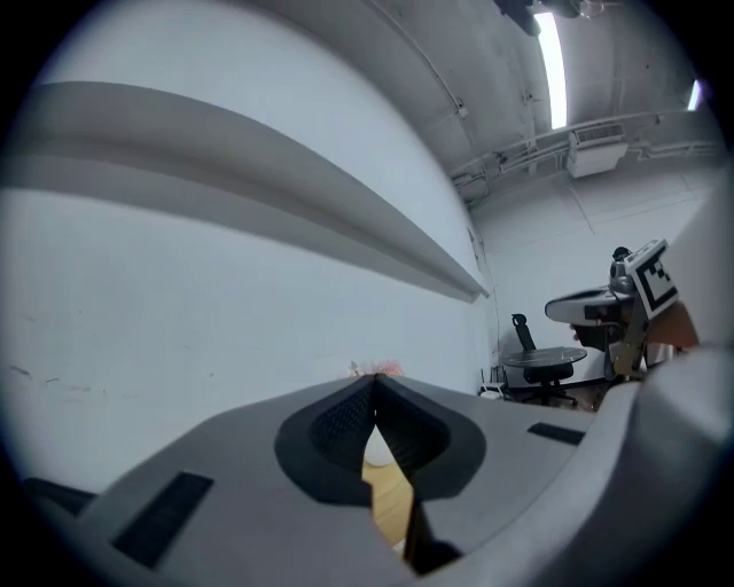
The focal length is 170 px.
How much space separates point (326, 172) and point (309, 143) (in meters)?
0.081

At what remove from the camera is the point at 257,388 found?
29.0cm

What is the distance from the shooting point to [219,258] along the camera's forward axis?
0.287 metres

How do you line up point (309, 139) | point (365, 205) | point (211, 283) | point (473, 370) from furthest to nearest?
point (473, 370)
point (365, 205)
point (309, 139)
point (211, 283)

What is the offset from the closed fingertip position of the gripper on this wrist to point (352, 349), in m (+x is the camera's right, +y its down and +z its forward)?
(-0.061, 0.122, 0.389)

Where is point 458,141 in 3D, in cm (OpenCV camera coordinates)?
(106.1, -180.4, 157.4)

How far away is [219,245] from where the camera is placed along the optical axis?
0.951 ft

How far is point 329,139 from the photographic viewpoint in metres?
0.359

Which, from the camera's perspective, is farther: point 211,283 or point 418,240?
point 418,240

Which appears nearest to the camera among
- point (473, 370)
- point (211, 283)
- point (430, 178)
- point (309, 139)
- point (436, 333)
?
point (211, 283)

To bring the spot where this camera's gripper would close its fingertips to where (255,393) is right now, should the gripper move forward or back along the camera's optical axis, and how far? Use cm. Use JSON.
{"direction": "forward", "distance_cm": 17.4}

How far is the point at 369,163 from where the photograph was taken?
47.9 cm

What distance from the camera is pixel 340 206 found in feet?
1.659

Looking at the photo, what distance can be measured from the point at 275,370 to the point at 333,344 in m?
0.164

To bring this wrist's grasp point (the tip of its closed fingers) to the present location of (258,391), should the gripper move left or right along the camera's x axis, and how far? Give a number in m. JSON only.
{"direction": "left", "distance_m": 0.238}

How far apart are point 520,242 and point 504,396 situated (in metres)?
2.177

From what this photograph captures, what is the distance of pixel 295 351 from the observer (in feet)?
1.222

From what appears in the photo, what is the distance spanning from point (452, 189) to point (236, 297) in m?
2.359

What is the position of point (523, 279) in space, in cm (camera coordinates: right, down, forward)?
(221.0, -16.2, 202.1)

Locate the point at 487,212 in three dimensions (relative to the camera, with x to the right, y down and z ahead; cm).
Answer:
(200.7, -133.1, 248.3)

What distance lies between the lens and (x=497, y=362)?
194.0cm

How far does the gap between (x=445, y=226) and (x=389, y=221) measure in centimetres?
58.2

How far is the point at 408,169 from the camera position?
760 millimetres

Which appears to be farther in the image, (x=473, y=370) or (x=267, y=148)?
(x=473, y=370)

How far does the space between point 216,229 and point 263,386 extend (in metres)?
0.348

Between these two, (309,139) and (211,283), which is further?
(309,139)

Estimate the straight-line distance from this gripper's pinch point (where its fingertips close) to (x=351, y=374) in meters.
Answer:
0.327
